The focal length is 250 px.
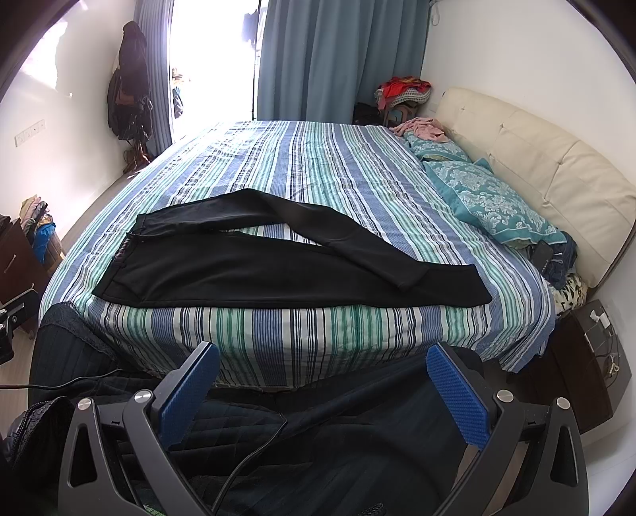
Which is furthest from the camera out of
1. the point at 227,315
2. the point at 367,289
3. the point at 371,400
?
the point at 367,289

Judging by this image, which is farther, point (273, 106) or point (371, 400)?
point (273, 106)

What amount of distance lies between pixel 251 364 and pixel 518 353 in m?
0.786

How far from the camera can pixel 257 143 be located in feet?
3.773

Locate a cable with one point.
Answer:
[254, 453]

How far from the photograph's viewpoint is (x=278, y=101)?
82.24 inches

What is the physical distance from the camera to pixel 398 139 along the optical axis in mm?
1430

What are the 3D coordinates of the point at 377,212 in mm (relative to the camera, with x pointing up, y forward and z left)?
(192, 749, -178)

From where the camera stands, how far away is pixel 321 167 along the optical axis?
97.3 centimetres

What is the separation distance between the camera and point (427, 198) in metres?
0.873

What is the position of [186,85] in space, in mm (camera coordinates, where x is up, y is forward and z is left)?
(2503, 2173, 1805)

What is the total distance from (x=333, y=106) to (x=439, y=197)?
1.852 m

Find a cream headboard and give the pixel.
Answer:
[557, 179]

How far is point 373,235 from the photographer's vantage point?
0.634m

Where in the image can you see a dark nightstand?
[588,357]

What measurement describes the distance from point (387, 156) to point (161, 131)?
98.82 inches

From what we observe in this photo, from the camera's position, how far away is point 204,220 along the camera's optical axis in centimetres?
57.1

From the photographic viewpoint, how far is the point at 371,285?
0.489 metres

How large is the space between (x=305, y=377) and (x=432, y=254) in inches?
17.50

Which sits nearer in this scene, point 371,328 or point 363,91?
point 371,328
